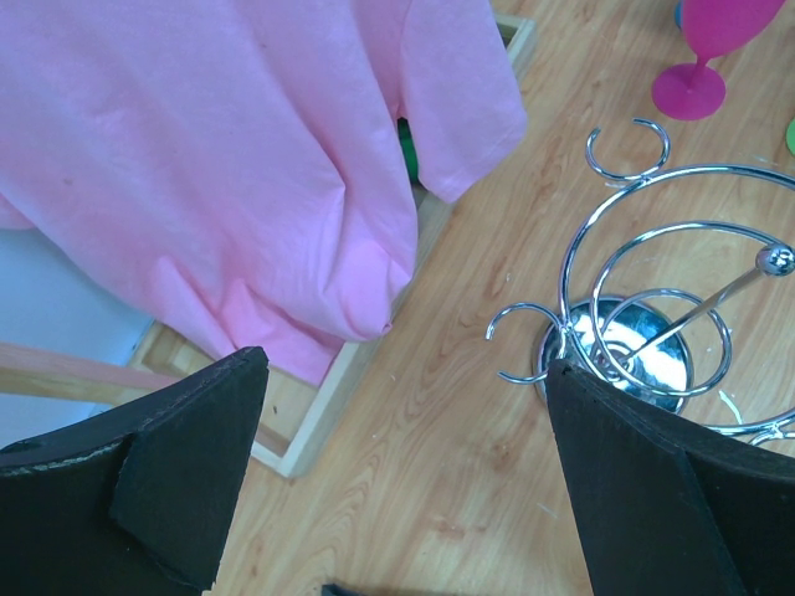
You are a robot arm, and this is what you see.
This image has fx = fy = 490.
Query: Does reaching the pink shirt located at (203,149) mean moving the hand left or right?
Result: Left
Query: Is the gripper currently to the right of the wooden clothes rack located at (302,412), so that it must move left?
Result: Yep
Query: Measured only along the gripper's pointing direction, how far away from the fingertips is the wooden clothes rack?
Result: Approximately 16.6cm
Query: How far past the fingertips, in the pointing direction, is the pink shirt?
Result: Approximately 24.6cm
